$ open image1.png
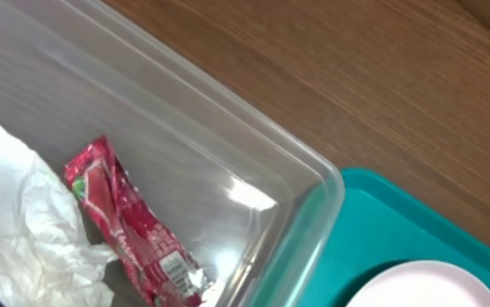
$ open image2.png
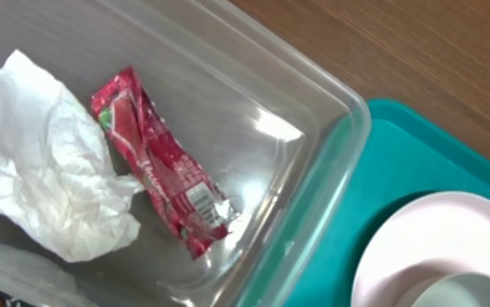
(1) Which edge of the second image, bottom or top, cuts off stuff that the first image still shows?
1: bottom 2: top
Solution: 2: top
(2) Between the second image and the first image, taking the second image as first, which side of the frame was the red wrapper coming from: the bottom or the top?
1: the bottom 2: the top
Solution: 2: the top
